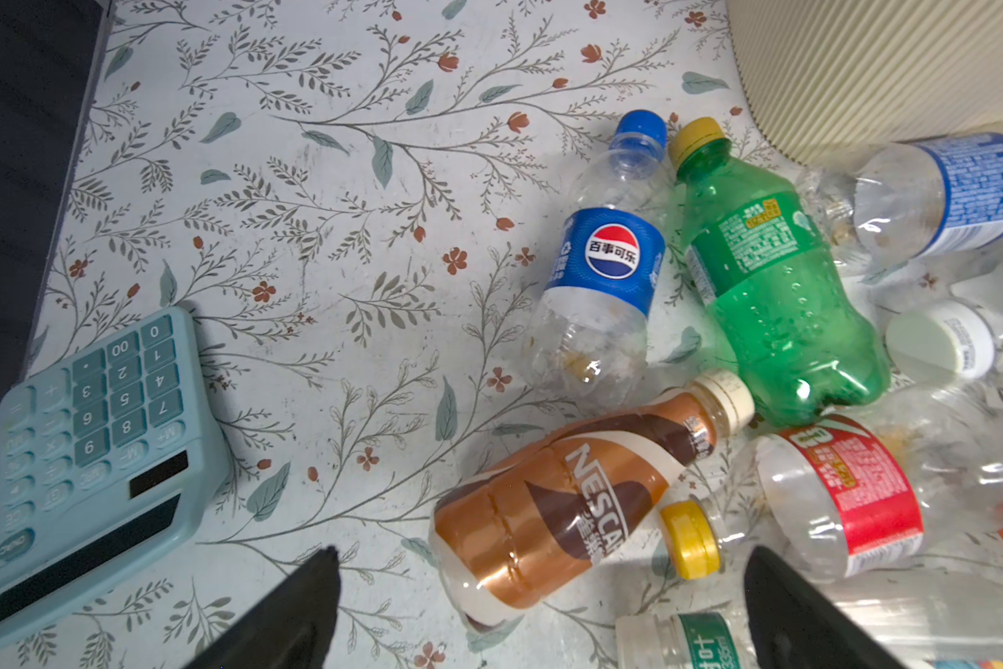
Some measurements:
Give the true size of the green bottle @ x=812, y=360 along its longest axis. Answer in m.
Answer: The length of the green bottle @ x=812, y=360 is about 0.154 m.
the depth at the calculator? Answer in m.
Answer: Relative to the camera, the calculator sits at a depth of 0.223 m.
